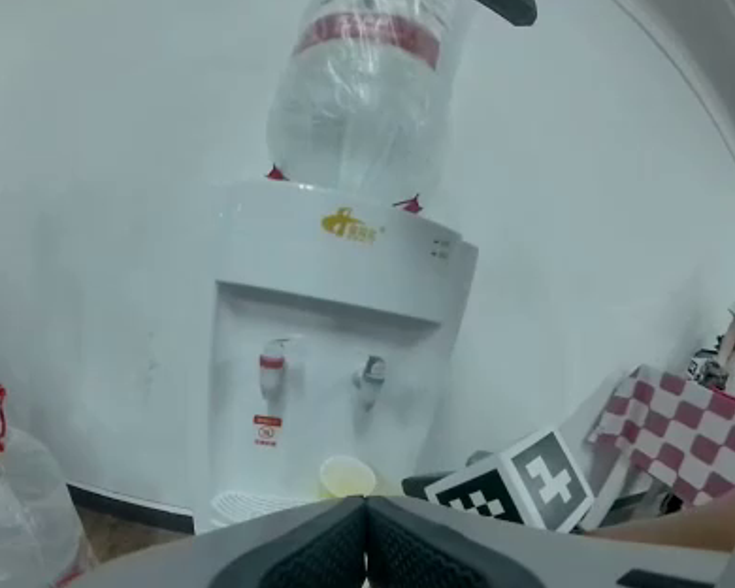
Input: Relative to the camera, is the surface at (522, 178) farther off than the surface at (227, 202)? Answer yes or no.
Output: yes
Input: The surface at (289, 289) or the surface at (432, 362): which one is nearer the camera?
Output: surface at (289, 289)
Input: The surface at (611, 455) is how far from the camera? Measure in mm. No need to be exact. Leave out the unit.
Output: 694
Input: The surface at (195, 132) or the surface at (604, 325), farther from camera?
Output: surface at (604, 325)
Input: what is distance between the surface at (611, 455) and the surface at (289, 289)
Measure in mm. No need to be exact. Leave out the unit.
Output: 1136
